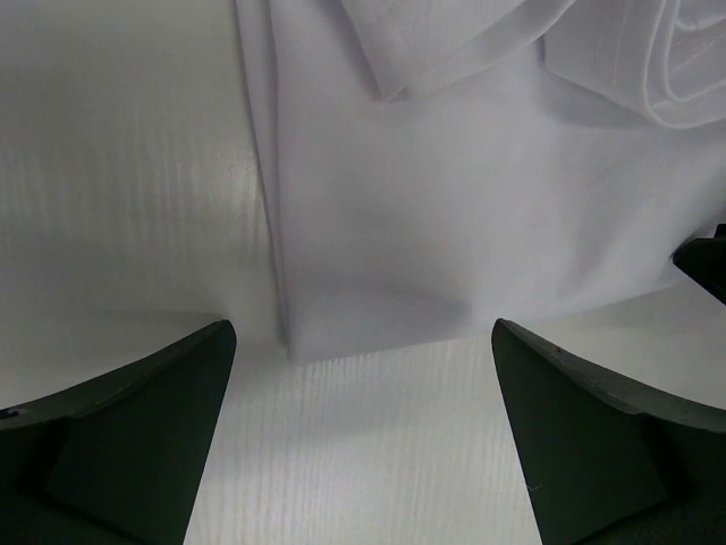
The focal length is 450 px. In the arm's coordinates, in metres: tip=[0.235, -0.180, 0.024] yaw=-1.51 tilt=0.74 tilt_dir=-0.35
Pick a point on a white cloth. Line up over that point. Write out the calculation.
White cloth: pixel (507, 193)
Going straight down, the gripper lands at: (346, 318)
Offset right in the picture: about 0.066 m
Offset up in the picture: about 0.044 m
Picture right, in the arm's axes = (cos(yaw), sin(yaw)) = (cos(-1.51), sin(-1.51)) = (0.061, -0.998)
Picture up, in the arm's axes = (-sin(yaw), cos(yaw)) = (0.998, 0.061)
Move = offset right * picture right + offset up * picture up = 0.066 * (0.061, -0.998) + 0.044 * (0.998, 0.061) = (0.048, -0.063) m
Target = tip + move = (0.235, -0.180) + (0.048, -0.063) = (0.283, -0.243) m
Distance to move = sqrt(0.048^2 + (-0.063)^2) = 0.079 m
Lined up to begin with (within 0.02 m)? 0.079 >= 0.02, so no
